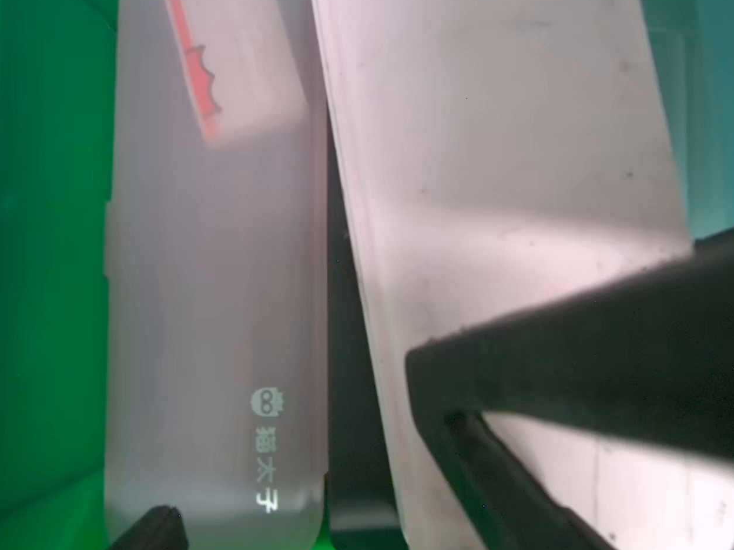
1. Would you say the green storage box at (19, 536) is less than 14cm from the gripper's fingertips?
Yes.
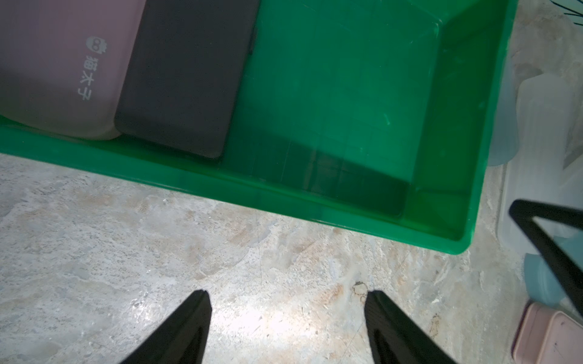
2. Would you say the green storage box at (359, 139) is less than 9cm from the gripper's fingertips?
No.
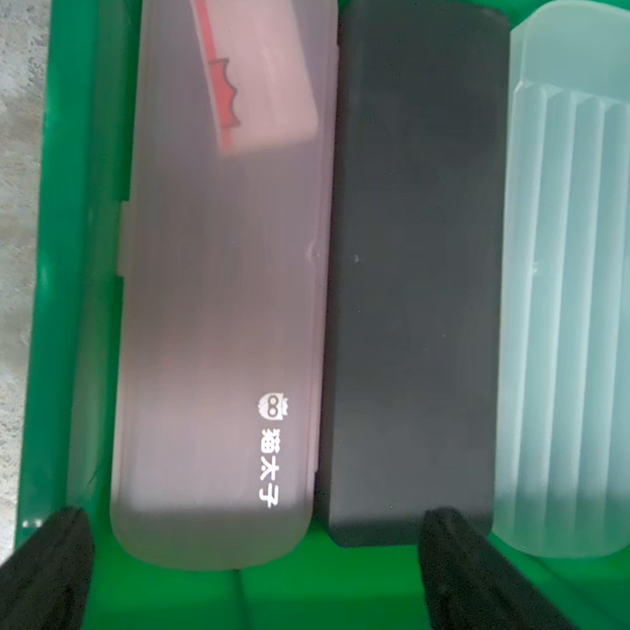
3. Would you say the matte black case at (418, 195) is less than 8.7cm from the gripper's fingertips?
No.
